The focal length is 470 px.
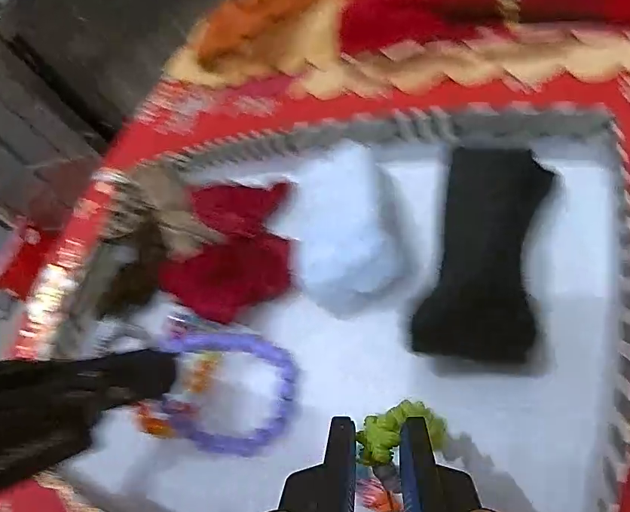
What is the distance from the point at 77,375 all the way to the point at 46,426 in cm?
5.2

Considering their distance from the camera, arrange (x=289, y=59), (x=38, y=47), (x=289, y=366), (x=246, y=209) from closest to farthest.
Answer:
(x=289, y=366), (x=246, y=209), (x=289, y=59), (x=38, y=47)

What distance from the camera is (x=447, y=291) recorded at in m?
0.171

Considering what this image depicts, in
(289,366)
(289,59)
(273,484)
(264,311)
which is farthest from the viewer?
(289,59)

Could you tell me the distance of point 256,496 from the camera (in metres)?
0.193

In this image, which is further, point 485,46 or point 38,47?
point 38,47

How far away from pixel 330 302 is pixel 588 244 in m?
0.121

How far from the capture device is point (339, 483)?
8.8 cm

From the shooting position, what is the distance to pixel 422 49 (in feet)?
1.022

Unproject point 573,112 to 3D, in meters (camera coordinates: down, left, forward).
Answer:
(-0.069, -0.115, 0.182)

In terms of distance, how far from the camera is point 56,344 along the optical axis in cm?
28.9

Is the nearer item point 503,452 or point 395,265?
point 503,452

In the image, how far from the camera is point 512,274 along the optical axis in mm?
160

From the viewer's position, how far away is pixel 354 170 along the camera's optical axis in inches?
8.74

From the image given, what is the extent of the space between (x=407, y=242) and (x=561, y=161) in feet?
0.294

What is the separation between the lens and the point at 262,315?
248 millimetres

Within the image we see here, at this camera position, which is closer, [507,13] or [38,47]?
[507,13]

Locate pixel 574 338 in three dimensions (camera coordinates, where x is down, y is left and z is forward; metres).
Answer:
(0.031, -0.104, 0.164)

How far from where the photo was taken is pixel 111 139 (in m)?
1.215

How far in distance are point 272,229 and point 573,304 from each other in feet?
0.570

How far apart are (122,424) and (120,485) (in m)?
0.039

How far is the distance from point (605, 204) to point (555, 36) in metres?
0.149

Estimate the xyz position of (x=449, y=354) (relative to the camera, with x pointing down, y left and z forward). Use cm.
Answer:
(3.8, -5.2, 17.4)
